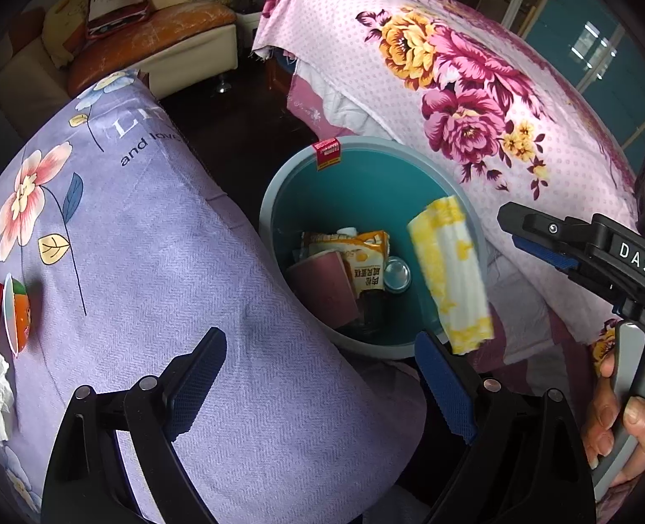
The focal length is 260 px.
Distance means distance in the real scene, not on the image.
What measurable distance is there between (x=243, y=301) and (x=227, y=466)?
3.97 inches

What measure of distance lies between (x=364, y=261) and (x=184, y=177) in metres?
0.237

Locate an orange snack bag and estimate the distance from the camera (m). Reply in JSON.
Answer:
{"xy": [359, 259], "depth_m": 0.334}

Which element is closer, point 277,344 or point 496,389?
point 496,389

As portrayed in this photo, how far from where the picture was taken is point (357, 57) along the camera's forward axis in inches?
12.68

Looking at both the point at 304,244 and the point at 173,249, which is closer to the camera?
the point at 173,249

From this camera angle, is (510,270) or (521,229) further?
(510,270)

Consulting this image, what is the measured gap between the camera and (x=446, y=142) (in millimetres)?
303

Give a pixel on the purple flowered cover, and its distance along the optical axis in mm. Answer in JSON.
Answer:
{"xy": [137, 250], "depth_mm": 140}

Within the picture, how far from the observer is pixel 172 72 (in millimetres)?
604

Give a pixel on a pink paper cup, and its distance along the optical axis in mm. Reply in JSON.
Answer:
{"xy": [324, 288], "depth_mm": 297}

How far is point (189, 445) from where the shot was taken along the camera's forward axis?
0.347 feet

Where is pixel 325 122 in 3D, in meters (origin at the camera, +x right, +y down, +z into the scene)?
(0.007, -0.301, 0.495)

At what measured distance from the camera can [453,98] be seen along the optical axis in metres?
0.258

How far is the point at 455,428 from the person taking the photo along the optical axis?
0.065m

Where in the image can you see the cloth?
[451, 276]

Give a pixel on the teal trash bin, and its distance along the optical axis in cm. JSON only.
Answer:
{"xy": [368, 188], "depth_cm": 32.7}

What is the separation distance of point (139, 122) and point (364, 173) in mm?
266

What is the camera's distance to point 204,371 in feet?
0.286

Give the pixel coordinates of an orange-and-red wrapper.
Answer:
(14, 309)

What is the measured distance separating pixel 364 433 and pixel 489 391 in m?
0.088

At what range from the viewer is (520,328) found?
339mm

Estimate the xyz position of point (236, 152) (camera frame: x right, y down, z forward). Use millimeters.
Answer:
(-300, -385, 812)
